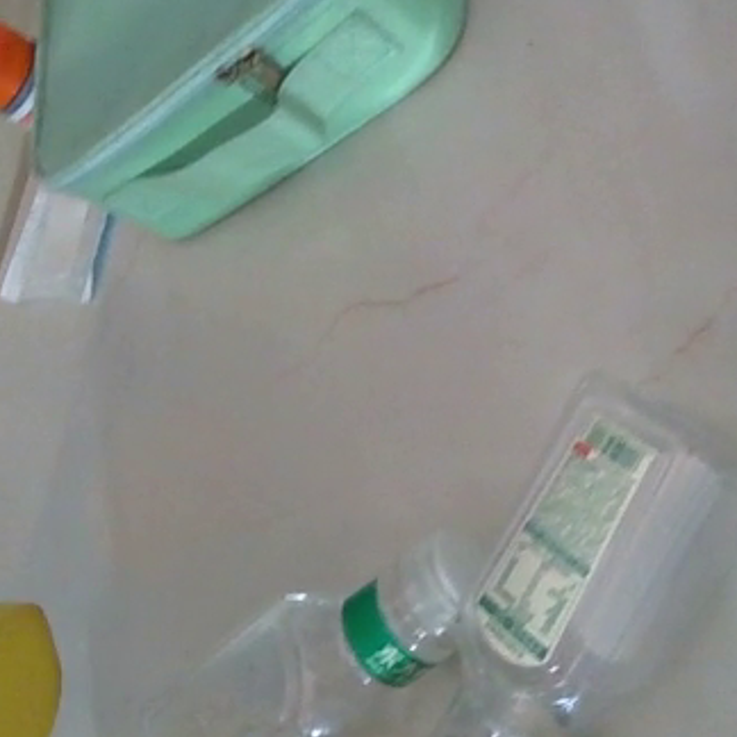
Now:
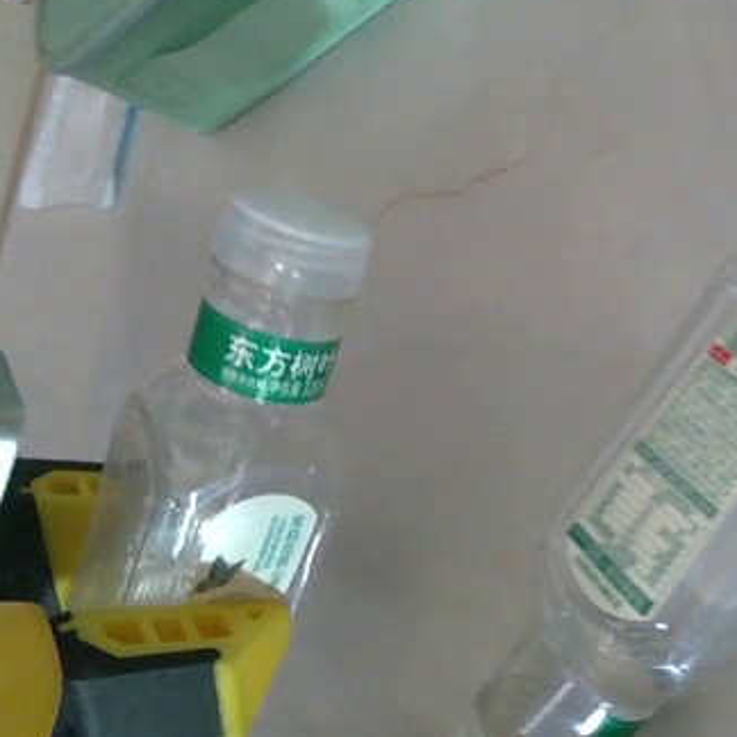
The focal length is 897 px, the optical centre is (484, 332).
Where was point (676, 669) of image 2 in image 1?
[570, 702]
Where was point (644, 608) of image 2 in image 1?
[541, 654]
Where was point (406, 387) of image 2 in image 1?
[354, 471]
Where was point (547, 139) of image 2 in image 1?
[476, 261]
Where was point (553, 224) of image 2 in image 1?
[481, 332]
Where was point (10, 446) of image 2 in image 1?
moved
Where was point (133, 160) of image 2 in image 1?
[110, 261]
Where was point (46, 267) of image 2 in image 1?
[23, 356]
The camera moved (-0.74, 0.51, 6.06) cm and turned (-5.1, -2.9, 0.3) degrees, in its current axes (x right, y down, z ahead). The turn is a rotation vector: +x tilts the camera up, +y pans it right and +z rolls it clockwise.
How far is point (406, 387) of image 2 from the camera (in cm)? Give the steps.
Same point in image 1: (354, 471)
Lens distortion: small
With the camera's turn undone = (354, 471) rotated by (5.1, 2.9, -0.3) degrees = (402, 390)
Parallax in x = 402 − 406 = -4 px, too small to triangulate
Depth by eye ≈ 35.2 cm
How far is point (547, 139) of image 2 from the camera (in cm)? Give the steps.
Same point in image 1: (476, 261)
Lens distortion: small
With the camera's turn undone = (476, 261) rotated by (5.1, 2.9, -0.3) degrees = (521, 180)
Parallax in y = 180 − 139 = 41 px
Pixels from centre = 180 − 332 = -152 px
Depth = (focal length × move down − pixels from centre × move ahead) / parallax = (897 × 0.51 − (-152) × 6.06) / 41 = (457.47 − (-921.12)) / 41 = 1378.59 / 41 = 33.6 cm
